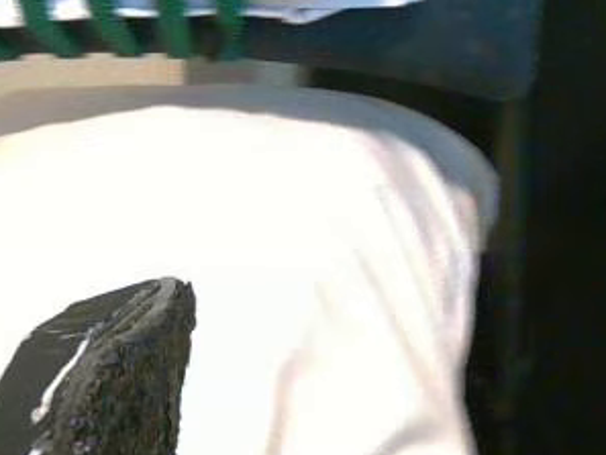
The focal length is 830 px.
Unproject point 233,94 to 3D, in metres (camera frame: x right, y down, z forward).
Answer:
(-0.039, -0.076, 0.480)

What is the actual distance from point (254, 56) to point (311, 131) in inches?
1.96

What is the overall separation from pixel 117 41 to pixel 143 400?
36.0 cm

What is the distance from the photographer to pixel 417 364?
1.194 feet

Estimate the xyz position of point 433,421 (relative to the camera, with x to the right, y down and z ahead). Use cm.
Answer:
(5.6, 8.2, 35.2)

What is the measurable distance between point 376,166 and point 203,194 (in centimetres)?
10.1

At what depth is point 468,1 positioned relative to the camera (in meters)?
0.42

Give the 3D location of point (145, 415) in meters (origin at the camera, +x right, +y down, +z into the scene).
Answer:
(-0.017, 0.020, 0.091)

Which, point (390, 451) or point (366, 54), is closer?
point (390, 451)

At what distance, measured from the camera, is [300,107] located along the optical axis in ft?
1.56

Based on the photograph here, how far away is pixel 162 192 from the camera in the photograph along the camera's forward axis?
1.262 ft

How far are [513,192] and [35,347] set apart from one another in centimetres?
42.1

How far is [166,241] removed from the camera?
14.00 inches

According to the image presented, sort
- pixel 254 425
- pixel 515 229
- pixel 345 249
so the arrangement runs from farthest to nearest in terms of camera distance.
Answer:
1. pixel 515 229
2. pixel 345 249
3. pixel 254 425

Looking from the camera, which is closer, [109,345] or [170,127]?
[109,345]

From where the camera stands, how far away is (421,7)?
1.395ft

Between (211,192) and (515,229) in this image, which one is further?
(515,229)

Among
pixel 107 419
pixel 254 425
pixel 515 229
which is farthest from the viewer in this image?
pixel 515 229

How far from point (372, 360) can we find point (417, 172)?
0.16 meters

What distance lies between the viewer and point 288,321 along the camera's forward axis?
33.1 centimetres

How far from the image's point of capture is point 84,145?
422mm

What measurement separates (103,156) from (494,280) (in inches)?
9.42

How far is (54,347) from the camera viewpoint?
0.08 m
